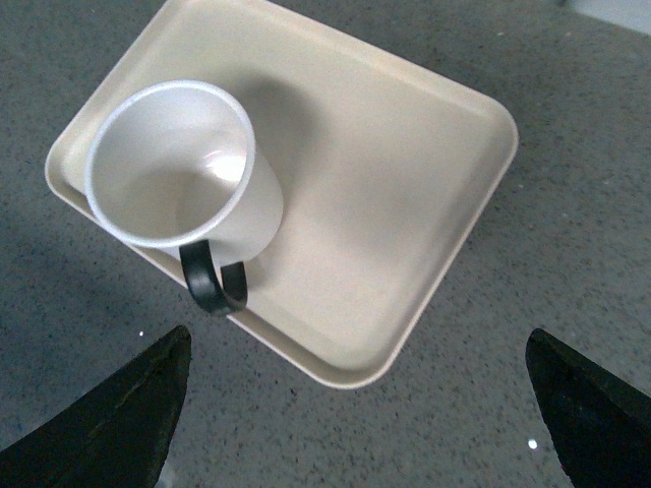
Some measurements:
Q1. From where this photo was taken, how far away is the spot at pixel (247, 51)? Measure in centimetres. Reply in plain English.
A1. In camera coordinates, the spot at pixel (247, 51) has a depth of 33.1 cm.

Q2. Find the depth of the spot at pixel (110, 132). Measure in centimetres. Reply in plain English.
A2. Along the camera's viewing axis, the spot at pixel (110, 132) is 22.0 cm out.

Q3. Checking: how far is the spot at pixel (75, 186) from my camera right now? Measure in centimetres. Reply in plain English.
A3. The spot at pixel (75, 186) is at a depth of 31.7 cm.

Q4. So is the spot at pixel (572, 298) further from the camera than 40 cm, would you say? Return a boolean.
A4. false

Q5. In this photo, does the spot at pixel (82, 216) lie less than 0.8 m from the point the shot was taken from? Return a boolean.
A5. true

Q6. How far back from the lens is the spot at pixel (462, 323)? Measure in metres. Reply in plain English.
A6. The camera sees the spot at pixel (462, 323) at a depth of 0.254 m.

